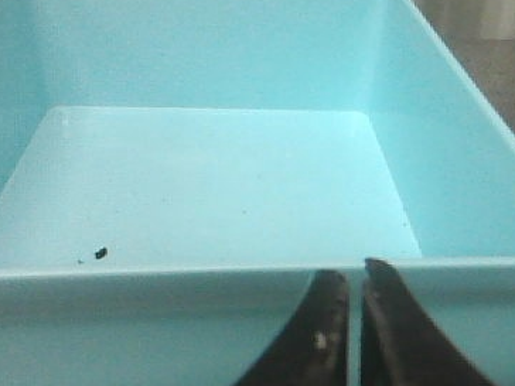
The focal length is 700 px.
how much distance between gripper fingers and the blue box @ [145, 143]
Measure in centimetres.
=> 35.3
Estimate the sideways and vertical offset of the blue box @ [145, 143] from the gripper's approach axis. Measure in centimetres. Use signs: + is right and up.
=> -12.8, -7.7
